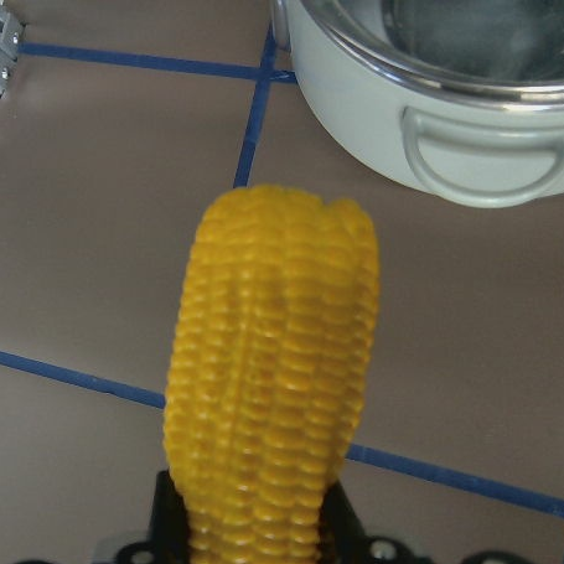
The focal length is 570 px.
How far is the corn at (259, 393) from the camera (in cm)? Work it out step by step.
Physical span ≈ 4.7 cm
Endpoints: (167, 380), (360, 409)
Apparent span = √((360 - 167)² + (409 - 380)²) = 195 px
Distance = focal length · physical span / apparent span = 570 · 4.7 / 195 = 13.7 cm
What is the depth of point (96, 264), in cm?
42.9
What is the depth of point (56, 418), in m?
0.42
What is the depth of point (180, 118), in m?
0.43
